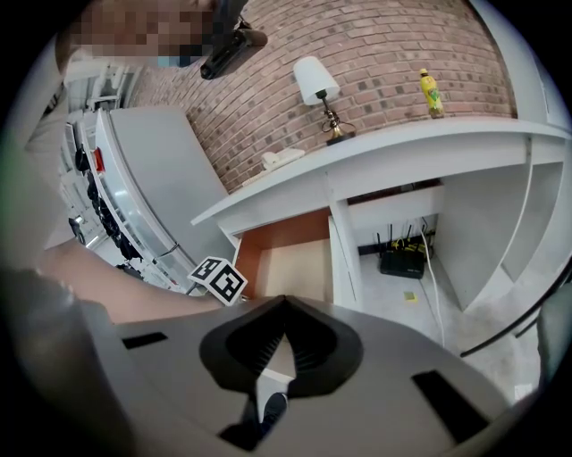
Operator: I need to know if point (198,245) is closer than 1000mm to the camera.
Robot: yes
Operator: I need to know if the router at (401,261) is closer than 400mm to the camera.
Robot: no
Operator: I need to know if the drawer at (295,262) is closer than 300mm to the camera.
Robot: no
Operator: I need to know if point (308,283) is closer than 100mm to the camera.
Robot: no
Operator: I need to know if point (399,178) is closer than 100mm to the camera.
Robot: no
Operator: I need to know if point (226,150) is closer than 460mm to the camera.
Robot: no
